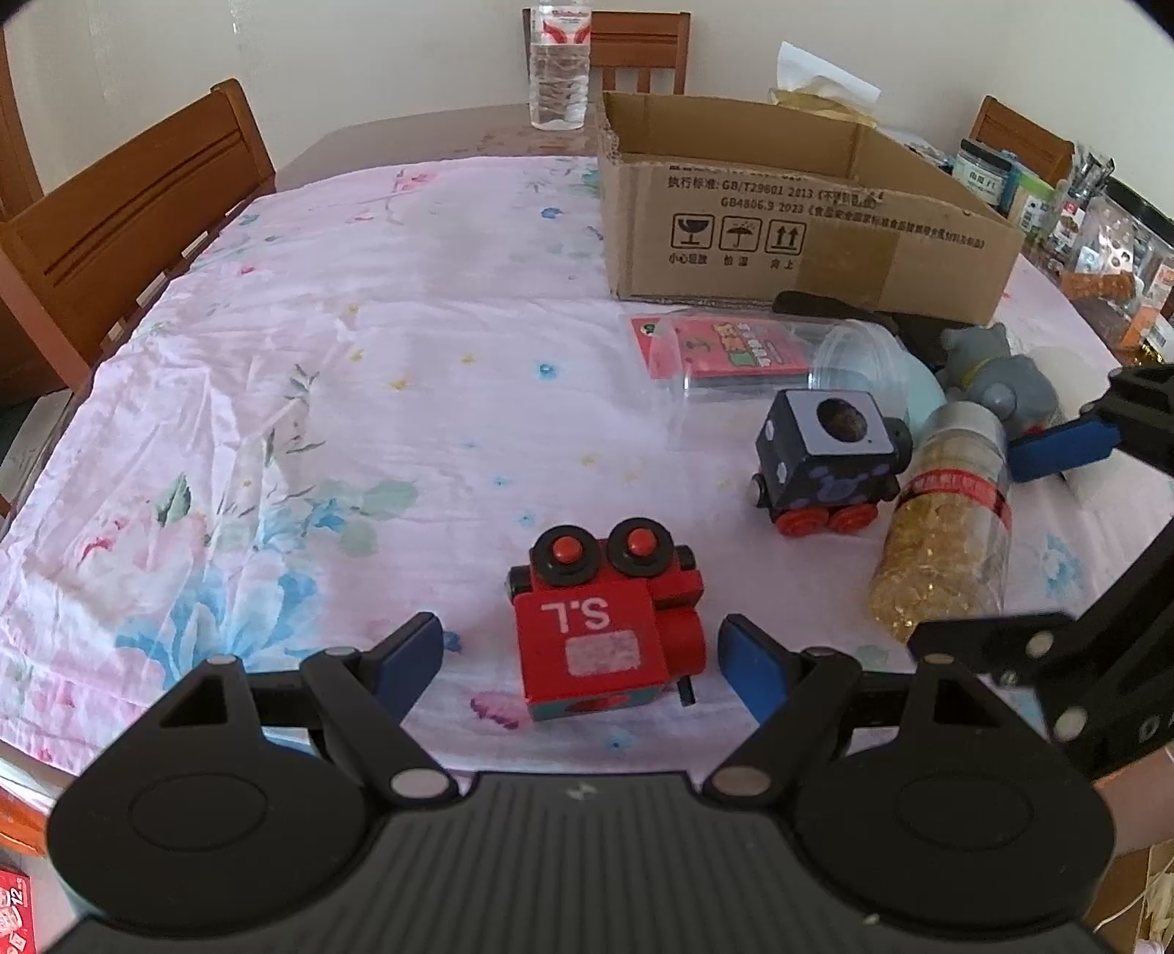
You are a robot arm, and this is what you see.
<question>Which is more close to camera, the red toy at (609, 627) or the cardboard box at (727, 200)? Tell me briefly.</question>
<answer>I'd say the red toy.</answer>
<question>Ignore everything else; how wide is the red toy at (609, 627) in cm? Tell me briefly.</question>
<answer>4.6 cm or so.</answer>
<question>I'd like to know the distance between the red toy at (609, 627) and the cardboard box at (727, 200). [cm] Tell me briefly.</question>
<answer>~20.0 cm</answer>
